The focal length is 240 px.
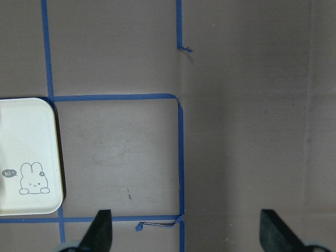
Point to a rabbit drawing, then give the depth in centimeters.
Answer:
[32,178], 47.0 centimeters

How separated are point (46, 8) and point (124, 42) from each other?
0.150 m

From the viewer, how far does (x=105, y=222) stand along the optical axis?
0.132 m

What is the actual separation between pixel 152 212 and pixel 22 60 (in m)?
0.375

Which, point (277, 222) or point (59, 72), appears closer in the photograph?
point (277, 222)

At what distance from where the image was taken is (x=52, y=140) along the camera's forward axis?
46.0 cm

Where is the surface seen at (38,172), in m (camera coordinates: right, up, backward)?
(-0.254, -0.091, -0.468)

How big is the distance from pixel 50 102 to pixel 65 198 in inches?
7.40

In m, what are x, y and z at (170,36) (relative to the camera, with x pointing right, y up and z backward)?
(0.001, 0.160, -0.439)

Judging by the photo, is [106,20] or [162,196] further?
[162,196]

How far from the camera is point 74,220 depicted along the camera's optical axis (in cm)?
48.3

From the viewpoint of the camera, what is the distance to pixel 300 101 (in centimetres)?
45.6

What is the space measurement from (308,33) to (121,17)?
1.118 ft

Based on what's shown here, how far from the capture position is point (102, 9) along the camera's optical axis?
1.418ft

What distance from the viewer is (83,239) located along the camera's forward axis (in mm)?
113

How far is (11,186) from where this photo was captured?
47.2cm

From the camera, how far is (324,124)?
46.2 centimetres

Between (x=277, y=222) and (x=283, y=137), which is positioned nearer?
(x=277, y=222)
